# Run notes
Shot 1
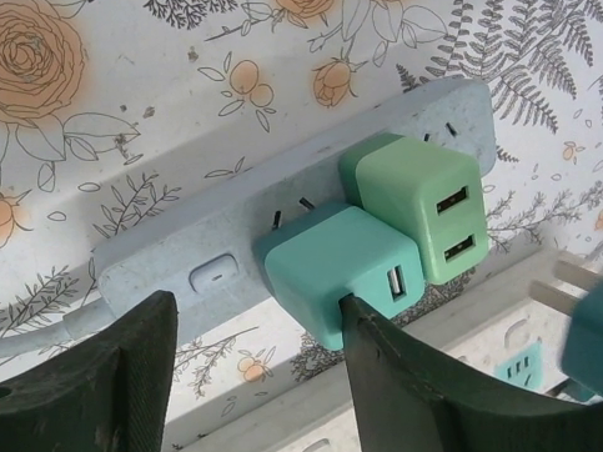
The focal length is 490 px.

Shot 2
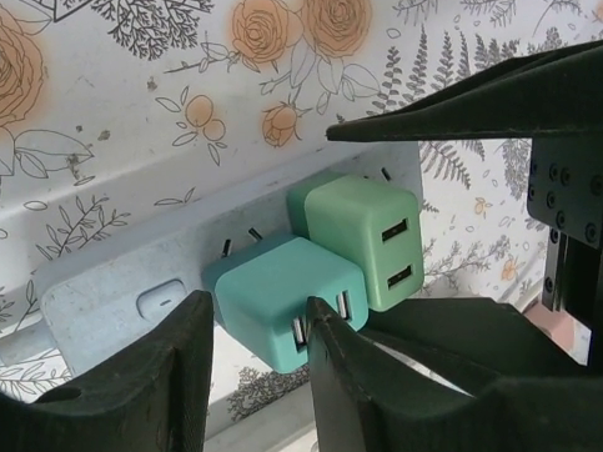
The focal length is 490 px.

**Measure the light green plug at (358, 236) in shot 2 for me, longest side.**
Approx. 5.0 cm

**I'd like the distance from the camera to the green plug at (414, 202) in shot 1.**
Approx. 14.8 cm

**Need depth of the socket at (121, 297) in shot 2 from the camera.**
Approx. 16.8 cm

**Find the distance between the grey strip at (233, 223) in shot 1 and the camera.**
Approx. 17.4 cm

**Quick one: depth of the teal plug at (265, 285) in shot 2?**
Approx. 16.0 cm

